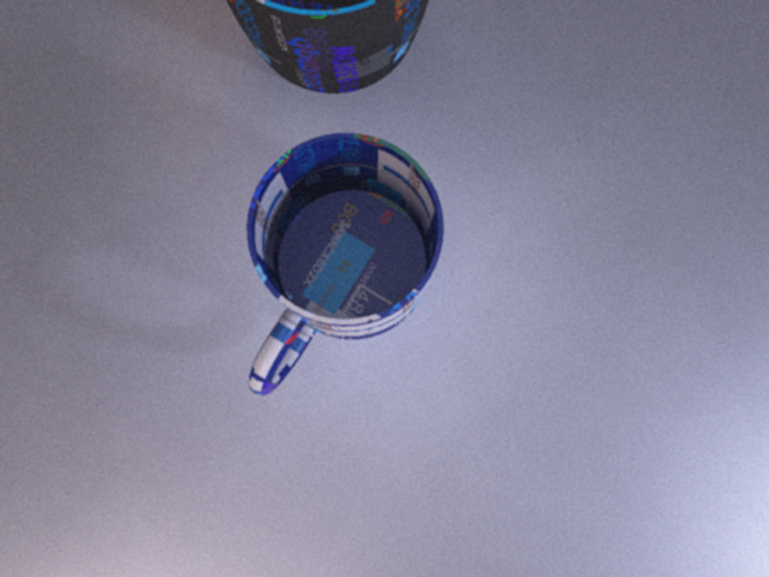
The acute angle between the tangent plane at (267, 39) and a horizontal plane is 87°.
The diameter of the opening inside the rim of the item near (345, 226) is 74 mm.
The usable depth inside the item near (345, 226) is 67 mm.
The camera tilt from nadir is 10°.
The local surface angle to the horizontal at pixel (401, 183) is 89°.
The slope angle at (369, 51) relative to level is 86°.
